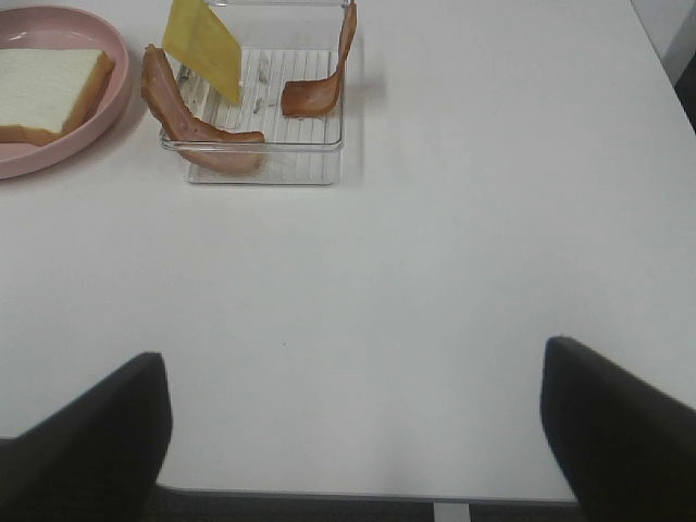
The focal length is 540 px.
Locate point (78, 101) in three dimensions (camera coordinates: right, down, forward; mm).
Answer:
(-222, -114, 453)

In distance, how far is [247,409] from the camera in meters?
0.33

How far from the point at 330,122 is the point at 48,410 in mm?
296

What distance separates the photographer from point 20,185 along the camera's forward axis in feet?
1.40

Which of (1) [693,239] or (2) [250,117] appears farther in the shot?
(2) [250,117]

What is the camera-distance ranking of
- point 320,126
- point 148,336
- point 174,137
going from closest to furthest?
point 148,336, point 174,137, point 320,126

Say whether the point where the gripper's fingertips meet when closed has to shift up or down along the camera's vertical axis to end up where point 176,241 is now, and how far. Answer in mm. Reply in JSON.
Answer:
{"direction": "up", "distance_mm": 30}

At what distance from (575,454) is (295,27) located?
51.0 cm

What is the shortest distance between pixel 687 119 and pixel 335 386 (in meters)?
0.39

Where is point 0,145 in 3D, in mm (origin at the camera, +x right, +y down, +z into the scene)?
(-281, -77, 445)

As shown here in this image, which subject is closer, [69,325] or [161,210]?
[69,325]

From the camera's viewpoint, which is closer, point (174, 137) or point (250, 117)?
point (174, 137)

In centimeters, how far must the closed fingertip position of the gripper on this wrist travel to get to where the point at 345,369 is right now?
22.8

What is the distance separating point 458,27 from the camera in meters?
0.54

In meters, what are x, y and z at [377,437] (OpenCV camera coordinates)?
(0.018, 0.116, 0.320)

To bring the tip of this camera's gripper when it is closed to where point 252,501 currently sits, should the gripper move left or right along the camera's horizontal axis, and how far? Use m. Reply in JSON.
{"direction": "left", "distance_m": 0.052}

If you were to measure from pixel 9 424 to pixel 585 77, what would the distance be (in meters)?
0.52

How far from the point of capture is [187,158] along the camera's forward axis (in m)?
0.40

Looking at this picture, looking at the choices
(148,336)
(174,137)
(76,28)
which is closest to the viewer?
(148,336)

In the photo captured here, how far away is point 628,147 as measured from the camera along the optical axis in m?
0.45

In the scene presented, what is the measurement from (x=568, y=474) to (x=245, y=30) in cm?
51.7

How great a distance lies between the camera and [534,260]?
0.39 meters

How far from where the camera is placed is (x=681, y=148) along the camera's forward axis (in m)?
0.45

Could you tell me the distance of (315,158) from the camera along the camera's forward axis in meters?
0.40

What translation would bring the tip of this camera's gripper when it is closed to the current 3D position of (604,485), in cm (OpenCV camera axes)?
(4.5, 1.2, -2.3)

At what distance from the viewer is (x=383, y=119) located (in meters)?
0.47

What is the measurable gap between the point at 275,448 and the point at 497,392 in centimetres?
13.8
